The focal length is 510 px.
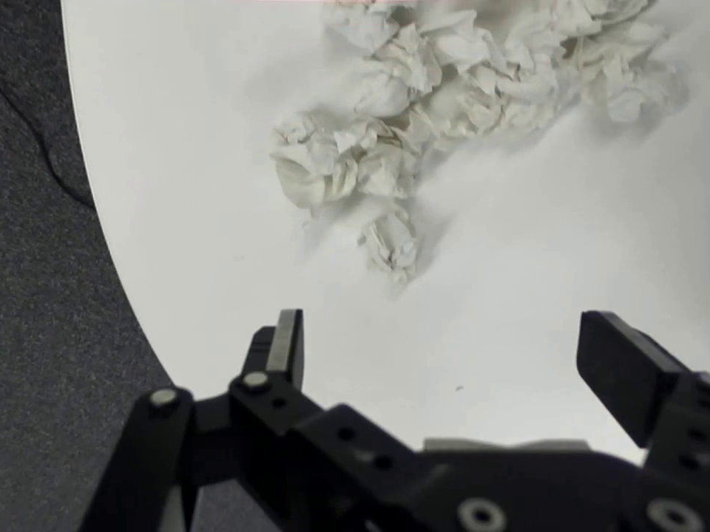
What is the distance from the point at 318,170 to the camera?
276 millimetres

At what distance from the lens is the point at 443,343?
40.8 centimetres

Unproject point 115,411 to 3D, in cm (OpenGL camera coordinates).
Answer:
(-73.6, -44.6, -153.0)

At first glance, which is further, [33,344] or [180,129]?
[33,344]

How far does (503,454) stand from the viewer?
0.292 feet

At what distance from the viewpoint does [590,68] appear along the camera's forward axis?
28.7 cm

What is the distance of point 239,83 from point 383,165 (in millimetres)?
90

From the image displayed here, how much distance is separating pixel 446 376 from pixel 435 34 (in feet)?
0.917

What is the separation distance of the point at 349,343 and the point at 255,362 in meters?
0.276

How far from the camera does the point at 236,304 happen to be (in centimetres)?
36.5

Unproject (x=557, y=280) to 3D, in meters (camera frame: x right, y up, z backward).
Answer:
(0.149, -0.011, -0.379)

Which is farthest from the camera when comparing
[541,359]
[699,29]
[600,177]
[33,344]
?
[33,344]

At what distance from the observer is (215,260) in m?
0.340

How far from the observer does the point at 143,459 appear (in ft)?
0.290

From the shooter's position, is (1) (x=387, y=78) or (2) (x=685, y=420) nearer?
(2) (x=685, y=420)

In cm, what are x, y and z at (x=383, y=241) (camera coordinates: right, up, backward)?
(1.9, 1.6, -34.1)

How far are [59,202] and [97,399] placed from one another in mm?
677

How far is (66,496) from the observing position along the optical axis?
5.828 ft

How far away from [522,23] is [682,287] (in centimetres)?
25.6

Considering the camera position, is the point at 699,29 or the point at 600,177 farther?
the point at 600,177

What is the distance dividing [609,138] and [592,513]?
29.0 centimetres

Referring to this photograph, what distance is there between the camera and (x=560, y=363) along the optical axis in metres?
0.436

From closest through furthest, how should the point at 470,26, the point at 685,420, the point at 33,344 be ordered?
1. the point at 685,420
2. the point at 470,26
3. the point at 33,344
